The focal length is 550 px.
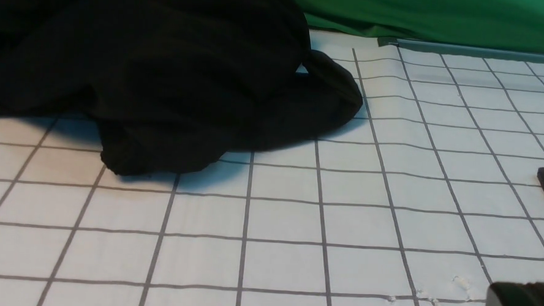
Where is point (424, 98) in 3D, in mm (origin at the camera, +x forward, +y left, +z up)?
(495, -138, 50)

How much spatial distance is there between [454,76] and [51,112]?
0.37 meters

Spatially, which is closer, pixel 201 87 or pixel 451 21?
pixel 201 87

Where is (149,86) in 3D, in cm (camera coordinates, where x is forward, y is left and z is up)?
(33.7, 7.2, 3.9)

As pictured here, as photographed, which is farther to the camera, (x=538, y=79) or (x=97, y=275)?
(x=538, y=79)

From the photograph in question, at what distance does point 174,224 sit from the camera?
0.33 meters

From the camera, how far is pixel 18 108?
1.239 feet

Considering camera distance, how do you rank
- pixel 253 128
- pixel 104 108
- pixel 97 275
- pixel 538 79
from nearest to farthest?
1. pixel 97 275
2. pixel 104 108
3. pixel 253 128
4. pixel 538 79

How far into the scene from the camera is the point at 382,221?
1.136ft

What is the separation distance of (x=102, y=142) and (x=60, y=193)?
0.138ft

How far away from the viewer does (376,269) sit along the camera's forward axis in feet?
1.02

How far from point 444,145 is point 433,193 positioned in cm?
7.1

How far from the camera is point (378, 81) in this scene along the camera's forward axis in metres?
0.51

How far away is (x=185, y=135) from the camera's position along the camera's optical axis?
0.35 m

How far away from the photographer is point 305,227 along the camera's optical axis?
0.34 metres

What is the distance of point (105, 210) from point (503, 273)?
237mm

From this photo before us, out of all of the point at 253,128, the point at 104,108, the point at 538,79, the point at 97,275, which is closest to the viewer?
the point at 97,275

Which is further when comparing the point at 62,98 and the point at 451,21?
the point at 451,21

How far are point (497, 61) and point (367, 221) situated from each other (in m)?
0.33

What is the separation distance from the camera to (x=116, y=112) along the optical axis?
1.099 ft

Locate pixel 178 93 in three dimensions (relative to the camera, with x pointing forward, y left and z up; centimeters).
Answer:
(34.5, 5.6, 3.6)

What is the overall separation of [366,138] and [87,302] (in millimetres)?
239

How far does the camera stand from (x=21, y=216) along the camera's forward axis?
323 mm
